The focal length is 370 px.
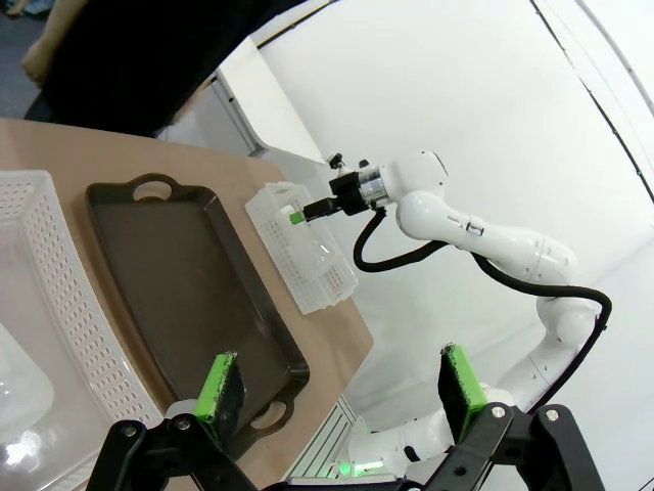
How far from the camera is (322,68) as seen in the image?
153.9 cm

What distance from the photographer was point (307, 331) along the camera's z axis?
73.6 centimetres

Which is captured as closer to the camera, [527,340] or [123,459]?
[123,459]

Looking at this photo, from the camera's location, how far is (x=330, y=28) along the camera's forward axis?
4.912ft

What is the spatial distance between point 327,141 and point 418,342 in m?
1.013

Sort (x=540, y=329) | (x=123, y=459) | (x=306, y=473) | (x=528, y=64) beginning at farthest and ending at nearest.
1. (x=540, y=329)
2. (x=528, y=64)
3. (x=306, y=473)
4. (x=123, y=459)

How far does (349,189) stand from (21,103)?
1.568m

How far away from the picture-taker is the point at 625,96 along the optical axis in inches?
45.46

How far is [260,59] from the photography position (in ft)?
4.964

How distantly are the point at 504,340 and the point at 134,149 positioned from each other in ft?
5.343

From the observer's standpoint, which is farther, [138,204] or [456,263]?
[456,263]

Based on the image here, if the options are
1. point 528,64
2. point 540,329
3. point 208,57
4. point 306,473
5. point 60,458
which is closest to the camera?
point 60,458

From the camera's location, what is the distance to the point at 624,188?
4.017ft

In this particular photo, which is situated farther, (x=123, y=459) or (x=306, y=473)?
(x=306, y=473)

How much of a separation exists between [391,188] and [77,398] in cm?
65.1

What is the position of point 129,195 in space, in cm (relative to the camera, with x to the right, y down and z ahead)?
(-27.5, -7.6, 46.6)

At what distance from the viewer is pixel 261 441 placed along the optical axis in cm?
47.1

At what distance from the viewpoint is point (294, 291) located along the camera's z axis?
0.752 m

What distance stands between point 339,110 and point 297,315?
1109 millimetres

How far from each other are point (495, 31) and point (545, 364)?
1.394m

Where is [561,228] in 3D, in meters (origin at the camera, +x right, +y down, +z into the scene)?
(1.008, -0.094, 1.363)

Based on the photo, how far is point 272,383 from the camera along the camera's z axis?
0.557 meters

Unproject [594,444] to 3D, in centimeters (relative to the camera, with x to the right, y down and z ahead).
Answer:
(136.9, 98.8, 134.0)
